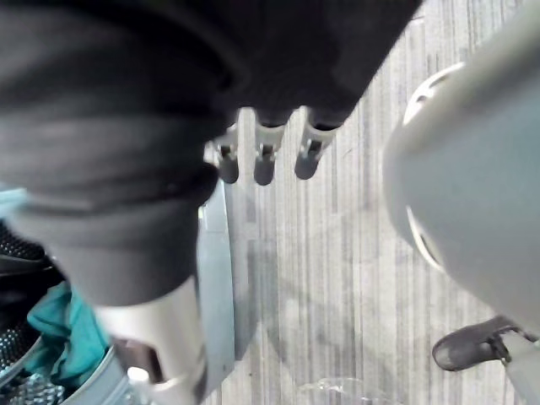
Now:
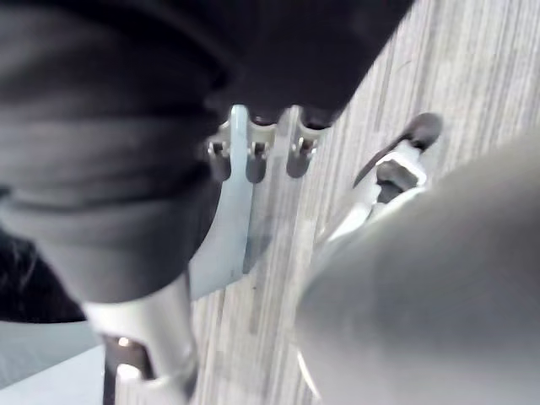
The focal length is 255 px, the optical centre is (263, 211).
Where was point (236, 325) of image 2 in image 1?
out of view
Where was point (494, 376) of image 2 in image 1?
out of view
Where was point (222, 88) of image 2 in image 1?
on the gripper
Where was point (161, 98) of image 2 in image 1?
on the gripper
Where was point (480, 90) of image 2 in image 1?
hidden
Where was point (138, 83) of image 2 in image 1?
on the gripper
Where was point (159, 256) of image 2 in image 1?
on the gripper
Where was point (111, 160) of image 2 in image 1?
on the gripper
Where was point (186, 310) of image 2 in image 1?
on the gripper
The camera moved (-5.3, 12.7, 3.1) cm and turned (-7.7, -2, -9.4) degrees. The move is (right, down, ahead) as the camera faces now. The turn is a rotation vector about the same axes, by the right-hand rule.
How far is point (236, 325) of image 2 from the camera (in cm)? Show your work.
Same point in image 1: out of view, so can't triangulate
Depth ≈ 80.8 cm
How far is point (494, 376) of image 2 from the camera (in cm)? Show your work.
Same point in image 1: out of view, so can't triangulate
Depth ≈ 6.7 cm
